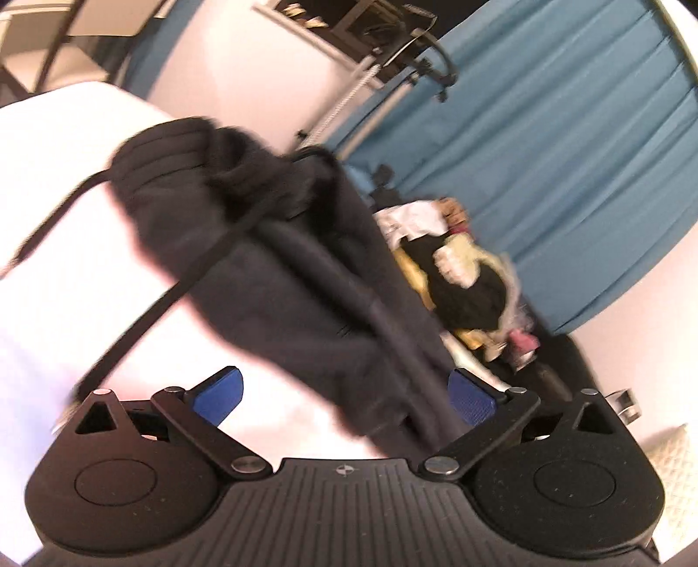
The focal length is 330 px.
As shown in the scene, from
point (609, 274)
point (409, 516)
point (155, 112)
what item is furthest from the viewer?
point (609, 274)

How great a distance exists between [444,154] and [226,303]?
1269 millimetres

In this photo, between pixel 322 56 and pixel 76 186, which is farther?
pixel 322 56

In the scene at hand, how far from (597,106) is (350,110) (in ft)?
3.696

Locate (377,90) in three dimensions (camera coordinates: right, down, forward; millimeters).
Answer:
(116, -731, 1032)

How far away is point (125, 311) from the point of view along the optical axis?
195mm

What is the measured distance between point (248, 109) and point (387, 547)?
158.0 centimetres

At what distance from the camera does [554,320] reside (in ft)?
5.483

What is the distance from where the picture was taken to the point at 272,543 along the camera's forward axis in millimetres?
41

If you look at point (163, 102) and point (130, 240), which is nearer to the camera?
point (130, 240)

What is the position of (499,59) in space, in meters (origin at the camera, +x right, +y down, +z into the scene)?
(0.619, -0.936, 0.964)

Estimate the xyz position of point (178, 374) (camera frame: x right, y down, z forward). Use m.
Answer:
(-0.114, 0.056, 0.198)

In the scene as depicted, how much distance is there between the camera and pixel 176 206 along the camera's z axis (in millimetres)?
247

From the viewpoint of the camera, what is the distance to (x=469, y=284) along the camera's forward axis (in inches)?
40.51

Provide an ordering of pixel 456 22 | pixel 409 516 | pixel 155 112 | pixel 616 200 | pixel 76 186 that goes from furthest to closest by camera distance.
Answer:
pixel 616 200 → pixel 456 22 → pixel 155 112 → pixel 76 186 → pixel 409 516

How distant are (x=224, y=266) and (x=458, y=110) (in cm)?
126.9

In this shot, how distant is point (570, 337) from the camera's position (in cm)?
155.5

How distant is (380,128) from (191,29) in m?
1.074

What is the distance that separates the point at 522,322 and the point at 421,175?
0.851 m

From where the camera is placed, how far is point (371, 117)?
36.53 inches

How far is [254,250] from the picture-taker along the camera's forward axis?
0.914ft

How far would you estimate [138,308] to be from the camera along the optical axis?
0.204 metres
